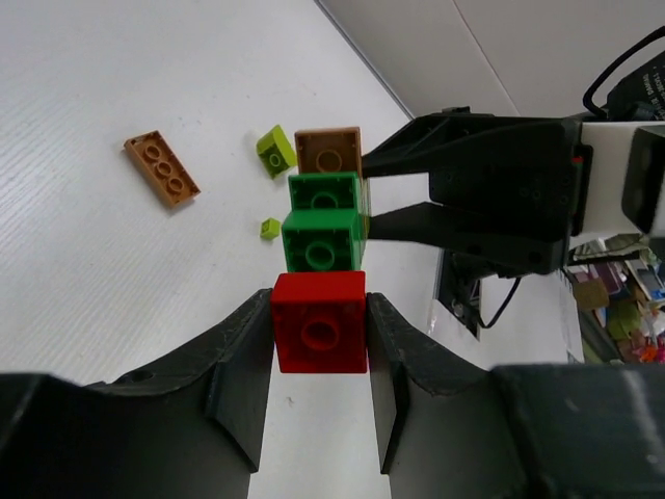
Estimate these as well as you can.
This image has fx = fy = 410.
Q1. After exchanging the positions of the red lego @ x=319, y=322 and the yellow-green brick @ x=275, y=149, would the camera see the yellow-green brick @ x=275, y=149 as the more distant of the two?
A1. No

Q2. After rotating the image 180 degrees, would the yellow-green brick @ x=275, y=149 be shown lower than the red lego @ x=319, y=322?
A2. Yes

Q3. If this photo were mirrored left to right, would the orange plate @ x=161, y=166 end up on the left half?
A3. No

